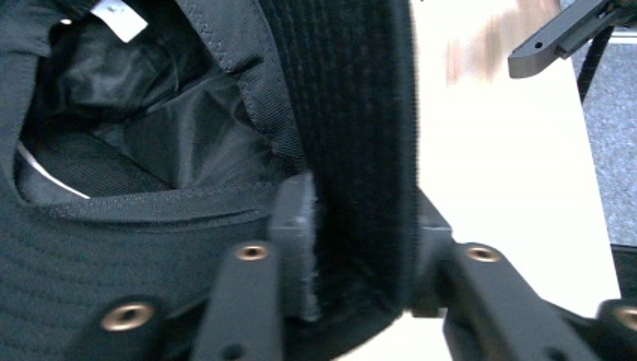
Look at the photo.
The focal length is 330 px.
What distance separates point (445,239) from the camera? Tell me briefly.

The scene depth at point (445,239) is 7.5 centimetres.

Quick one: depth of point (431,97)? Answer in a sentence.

From where the picture was taken, point (431,97) is about 22.3 centimetres away.

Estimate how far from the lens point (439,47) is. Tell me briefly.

The camera is separated from point (439,47) by 24.4 centimetres.

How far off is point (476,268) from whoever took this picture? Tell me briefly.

The depth of point (476,268) is 6.5 centimetres.

